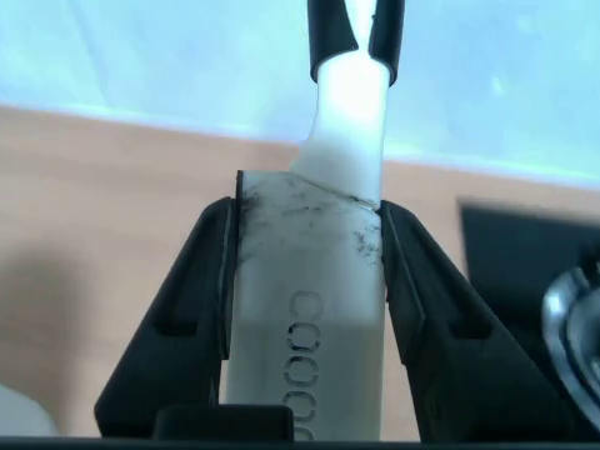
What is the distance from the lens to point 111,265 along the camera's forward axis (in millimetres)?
467

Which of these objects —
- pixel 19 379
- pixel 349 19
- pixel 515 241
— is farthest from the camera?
pixel 515 241

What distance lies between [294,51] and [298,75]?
3.2 centimetres

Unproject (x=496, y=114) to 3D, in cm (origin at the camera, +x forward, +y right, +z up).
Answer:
(56.3, 26.3, 14.9)

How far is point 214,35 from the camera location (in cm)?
52.3

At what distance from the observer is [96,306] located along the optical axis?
0.433m

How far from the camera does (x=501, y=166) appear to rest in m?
0.628

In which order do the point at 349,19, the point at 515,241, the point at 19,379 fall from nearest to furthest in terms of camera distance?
the point at 349,19, the point at 19,379, the point at 515,241

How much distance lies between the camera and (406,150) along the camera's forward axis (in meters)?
0.629

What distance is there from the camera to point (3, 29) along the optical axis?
0.553 metres

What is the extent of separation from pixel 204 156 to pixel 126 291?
237 millimetres

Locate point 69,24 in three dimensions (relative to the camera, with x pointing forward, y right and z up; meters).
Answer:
(0.535, -0.314, 0.273)

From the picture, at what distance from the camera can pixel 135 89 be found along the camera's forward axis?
1.985 feet

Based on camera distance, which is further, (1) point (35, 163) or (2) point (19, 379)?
(1) point (35, 163)

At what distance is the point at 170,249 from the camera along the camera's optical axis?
19.18 inches

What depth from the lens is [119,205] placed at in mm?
529

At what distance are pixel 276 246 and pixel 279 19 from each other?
45.5 centimetres

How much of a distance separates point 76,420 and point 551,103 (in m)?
0.648

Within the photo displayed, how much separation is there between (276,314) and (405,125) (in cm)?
53.2

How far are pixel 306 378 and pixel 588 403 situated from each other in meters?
0.416

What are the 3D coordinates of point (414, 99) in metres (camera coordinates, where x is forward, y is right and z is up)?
(0.559, 0.153, 0.170)

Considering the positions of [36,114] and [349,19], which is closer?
[349,19]

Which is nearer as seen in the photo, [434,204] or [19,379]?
[19,379]
